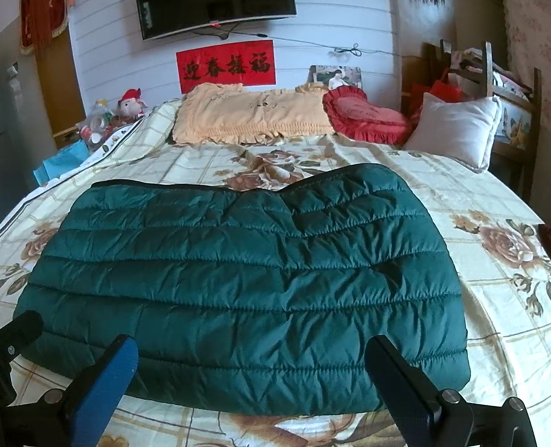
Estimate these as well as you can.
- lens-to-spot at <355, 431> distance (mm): 168
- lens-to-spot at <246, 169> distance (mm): 636
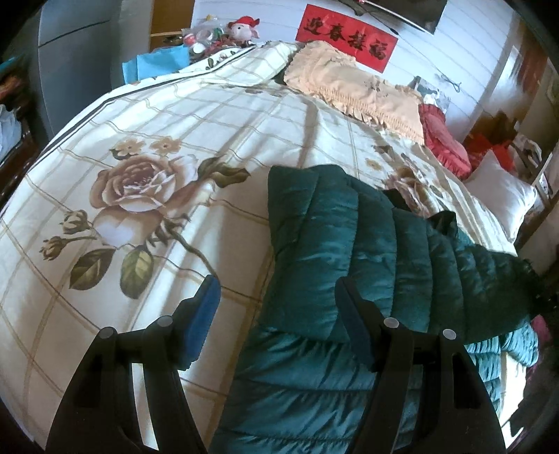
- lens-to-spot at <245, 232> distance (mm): 239
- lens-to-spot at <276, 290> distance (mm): 167
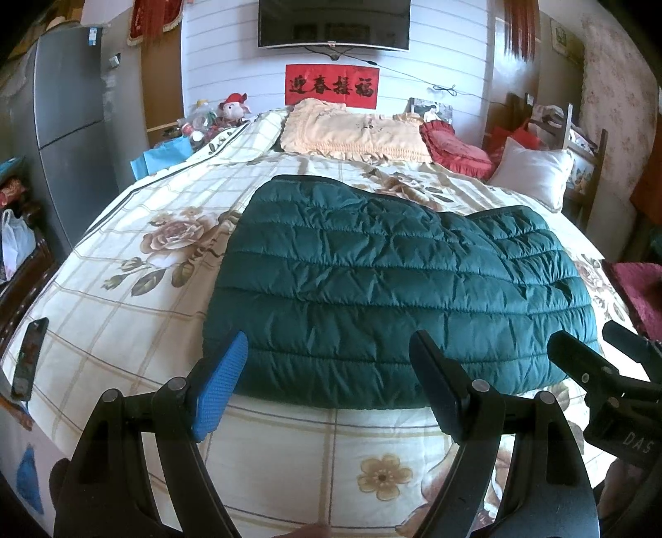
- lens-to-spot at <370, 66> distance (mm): 988
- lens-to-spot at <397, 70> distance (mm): 980
